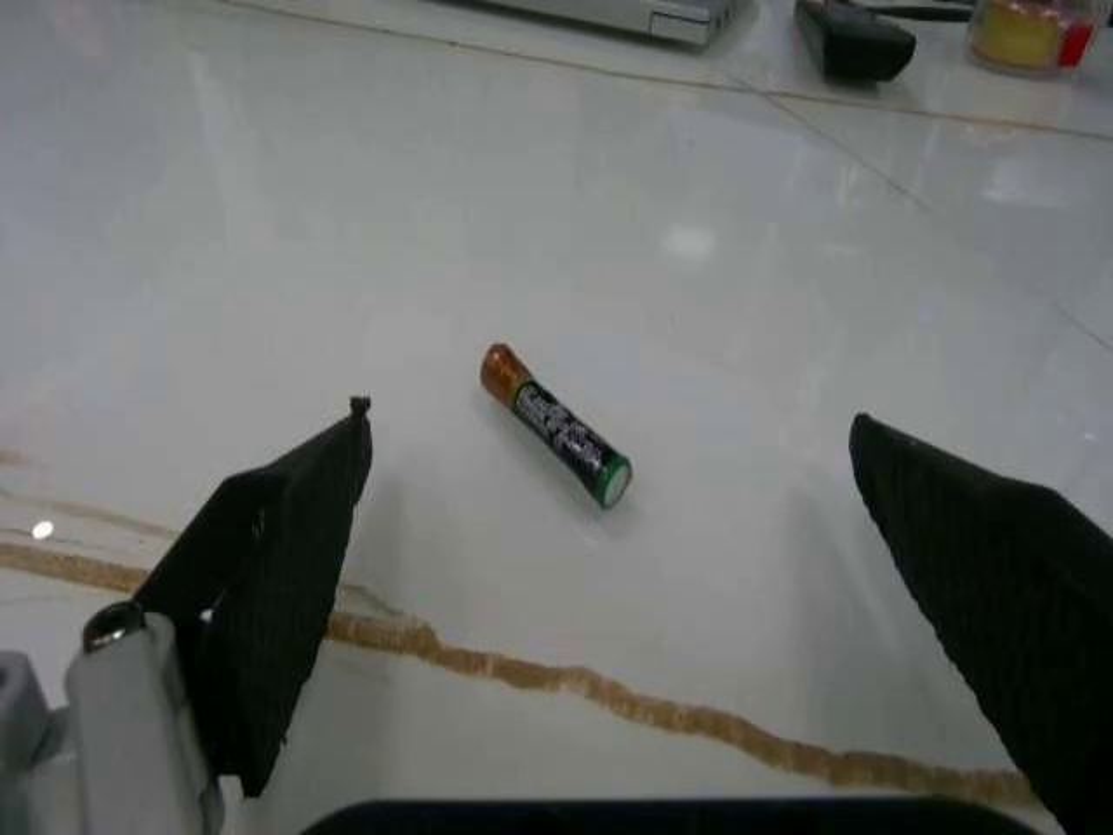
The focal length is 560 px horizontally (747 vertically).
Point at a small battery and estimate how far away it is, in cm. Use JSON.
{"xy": [604, 470], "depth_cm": 11.6}
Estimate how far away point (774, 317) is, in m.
0.169
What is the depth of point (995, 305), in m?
0.176
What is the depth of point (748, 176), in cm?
22.8
